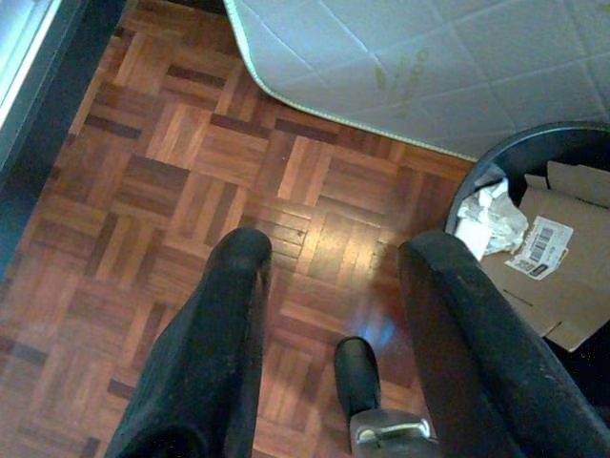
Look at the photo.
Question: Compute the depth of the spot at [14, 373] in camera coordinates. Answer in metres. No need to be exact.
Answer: 0.69 metres

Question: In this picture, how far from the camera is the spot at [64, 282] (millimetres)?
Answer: 710 millimetres

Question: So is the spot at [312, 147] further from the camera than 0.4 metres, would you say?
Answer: yes

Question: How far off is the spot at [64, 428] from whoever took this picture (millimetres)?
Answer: 664 millimetres

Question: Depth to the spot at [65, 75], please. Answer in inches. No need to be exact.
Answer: 29 inches

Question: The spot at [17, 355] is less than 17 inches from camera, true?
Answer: no

